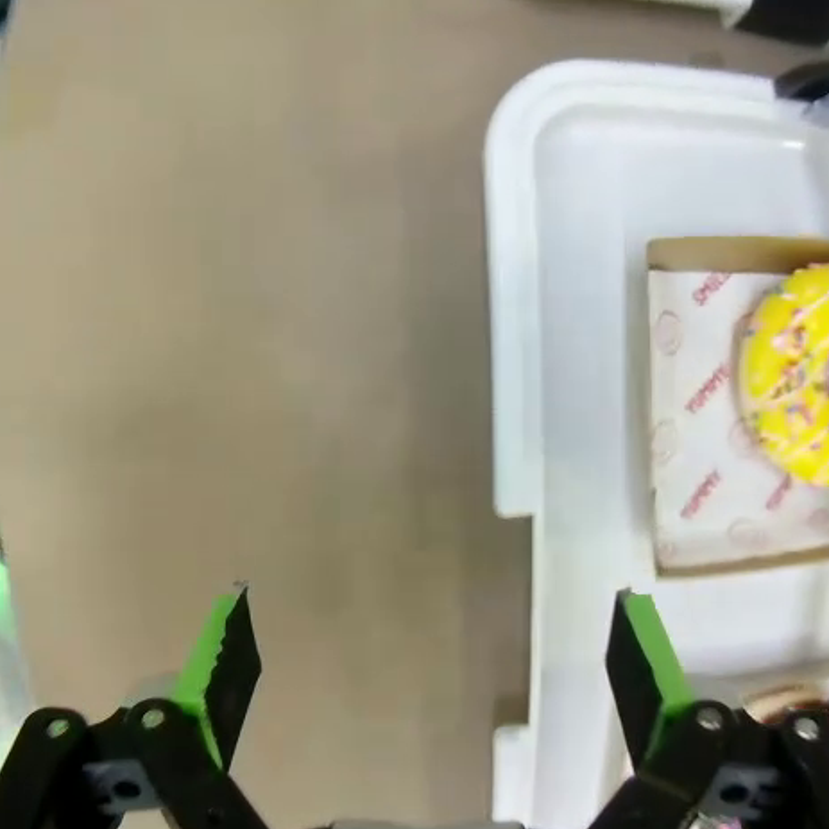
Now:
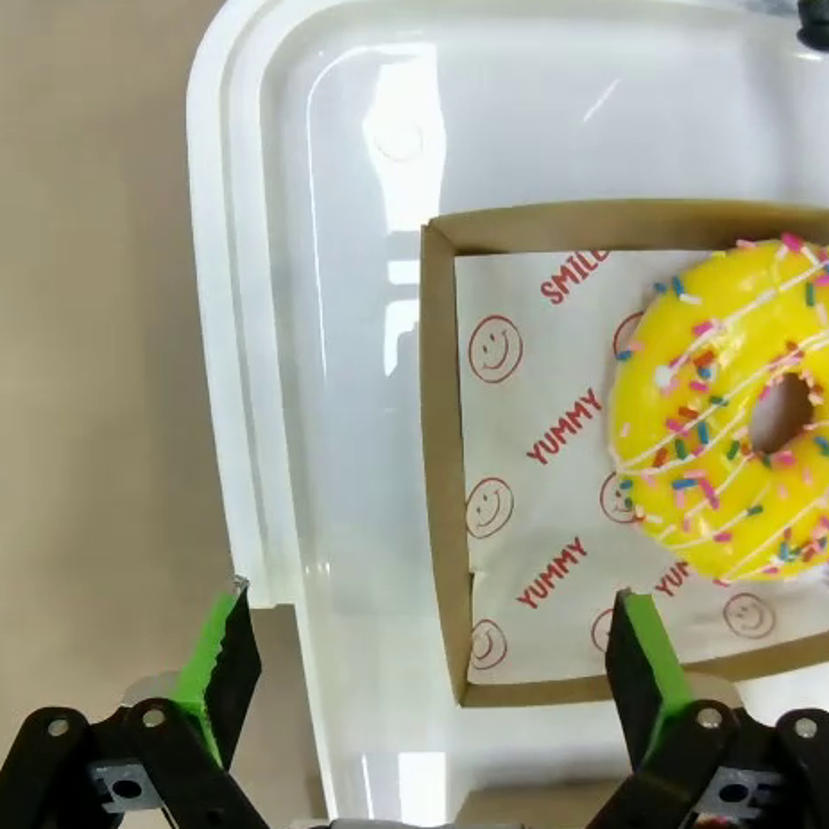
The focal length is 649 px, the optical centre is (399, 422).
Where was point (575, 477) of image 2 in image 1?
[713, 424]
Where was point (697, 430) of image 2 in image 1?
[798, 374]
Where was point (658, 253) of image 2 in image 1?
[757, 275]
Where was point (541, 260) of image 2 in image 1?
[693, 277]
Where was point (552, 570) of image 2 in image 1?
[700, 491]
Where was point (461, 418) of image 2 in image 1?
[647, 379]
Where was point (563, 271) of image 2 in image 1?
[705, 285]
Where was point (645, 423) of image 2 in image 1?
[767, 371]
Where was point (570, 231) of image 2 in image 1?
[711, 257]
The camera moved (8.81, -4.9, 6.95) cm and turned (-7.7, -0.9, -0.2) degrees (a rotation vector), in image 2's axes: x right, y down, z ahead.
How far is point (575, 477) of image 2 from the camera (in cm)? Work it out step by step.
Same point in image 1: (713, 424)
Lens distortion: too large to triangulate
Depth ≈ 18.0 cm
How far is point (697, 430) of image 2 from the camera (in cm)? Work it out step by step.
Same point in image 1: (798, 374)
Lens distortion: too large to triangulate
Depth ≈ 14.4 cm
